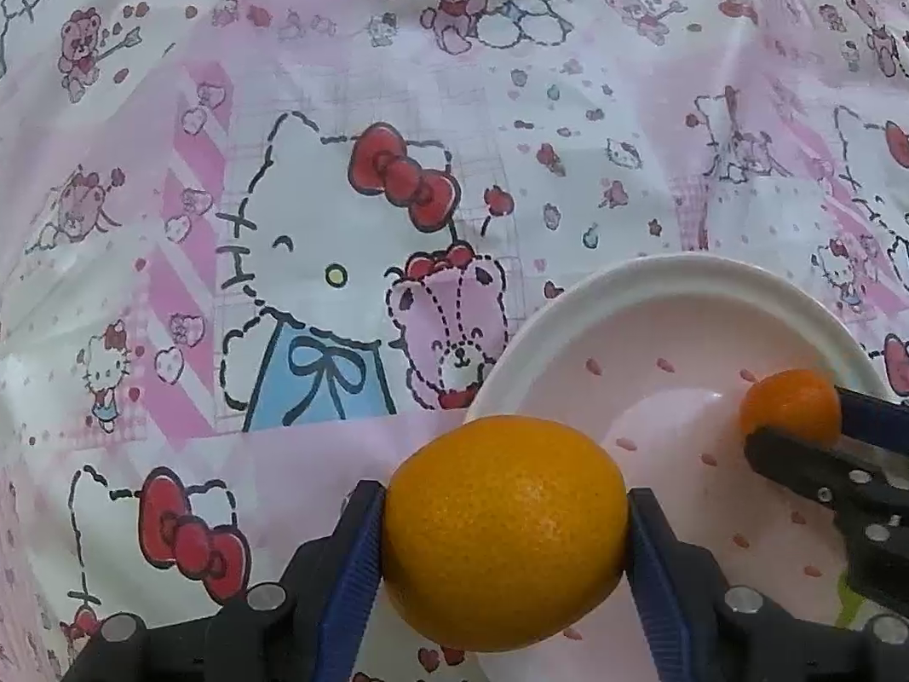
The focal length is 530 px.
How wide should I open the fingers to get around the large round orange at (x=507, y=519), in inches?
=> approximately 2.0 inches
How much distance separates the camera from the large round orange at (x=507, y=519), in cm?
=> approximately 9.5 centimeters
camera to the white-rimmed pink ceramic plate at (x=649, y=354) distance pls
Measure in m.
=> approximately 0.202 meters
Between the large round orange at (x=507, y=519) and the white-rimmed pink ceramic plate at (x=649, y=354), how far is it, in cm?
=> approximately 12.6 centimeters
